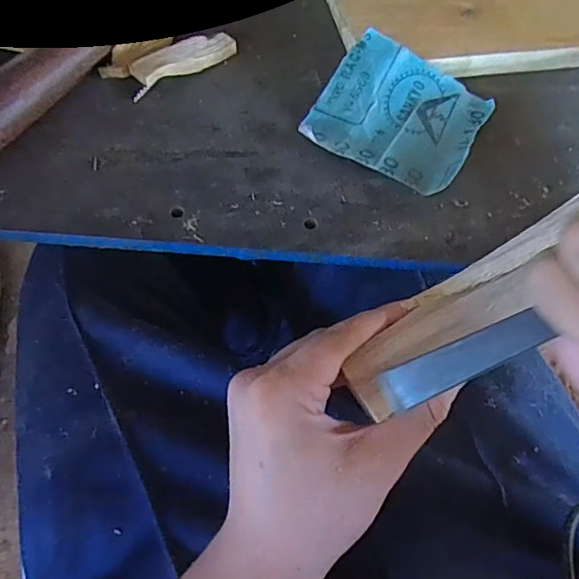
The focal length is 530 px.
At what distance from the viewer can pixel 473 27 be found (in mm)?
338

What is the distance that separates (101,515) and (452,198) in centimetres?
28.5

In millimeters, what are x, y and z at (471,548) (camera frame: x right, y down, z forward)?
(99, 141, 287)

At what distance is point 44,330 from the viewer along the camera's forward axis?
0.418 m

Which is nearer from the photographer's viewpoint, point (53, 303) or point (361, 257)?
point (361, 257)

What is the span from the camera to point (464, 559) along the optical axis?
11.14 inches

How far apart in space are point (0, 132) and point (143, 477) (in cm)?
21.7

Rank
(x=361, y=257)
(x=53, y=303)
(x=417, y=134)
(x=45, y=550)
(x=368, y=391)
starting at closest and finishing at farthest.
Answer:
(x=368, y=391)
(x=361, y=257)
(x=417, y=134)
(x=45, y=550)
(x=53, y=303)

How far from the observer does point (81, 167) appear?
11.21 inches

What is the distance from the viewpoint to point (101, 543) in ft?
1.052

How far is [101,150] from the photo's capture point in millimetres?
291

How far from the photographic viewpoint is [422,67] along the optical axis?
1.045ft

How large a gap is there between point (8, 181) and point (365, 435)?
0.730ft

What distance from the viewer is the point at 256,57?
1.099 feet

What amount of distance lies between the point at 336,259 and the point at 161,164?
0.110m

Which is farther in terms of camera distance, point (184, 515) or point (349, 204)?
point (184, 515)

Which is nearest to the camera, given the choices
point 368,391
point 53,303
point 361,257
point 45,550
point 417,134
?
point 368,391

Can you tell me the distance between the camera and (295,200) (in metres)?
0.283

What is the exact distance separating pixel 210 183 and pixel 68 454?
0.212 meters

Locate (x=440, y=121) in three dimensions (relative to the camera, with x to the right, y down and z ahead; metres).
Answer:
(0.090, -0.101, 0.315)

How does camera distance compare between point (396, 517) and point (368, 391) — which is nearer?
point (368, 391)

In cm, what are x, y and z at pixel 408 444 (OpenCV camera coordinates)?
(5.3, 6.9, 23.4)

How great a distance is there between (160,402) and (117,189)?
0.529 feet
